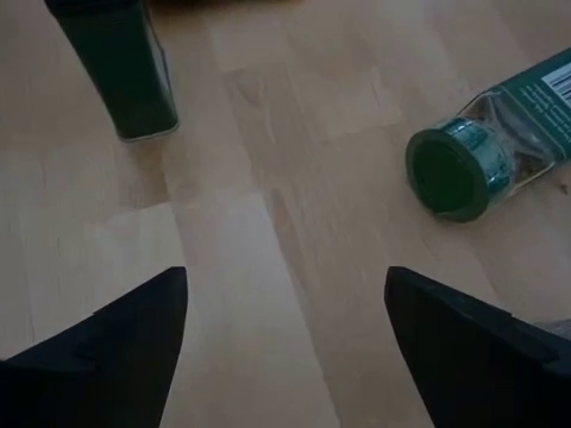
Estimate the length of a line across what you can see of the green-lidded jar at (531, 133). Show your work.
Real size ≈ 4.0 cm
Edges: (501, 84), (553, 167)
Size in pixels = √((553 - 501)² + (167 - 84)²) = 98 px
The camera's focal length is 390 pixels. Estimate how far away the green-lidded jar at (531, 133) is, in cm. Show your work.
Distance from the camera = focal length · real size / size in pixels = 390 · 4.0 / 98 = 15.9 cm
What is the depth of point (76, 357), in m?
0.058
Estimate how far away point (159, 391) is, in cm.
8.4
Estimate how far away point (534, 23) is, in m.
0.233
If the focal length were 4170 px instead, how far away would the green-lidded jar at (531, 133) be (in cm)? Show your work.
Distance from the camera = focal length · real size / size in pixels = 4170 · 4.0 / 98 = 170.2 cm
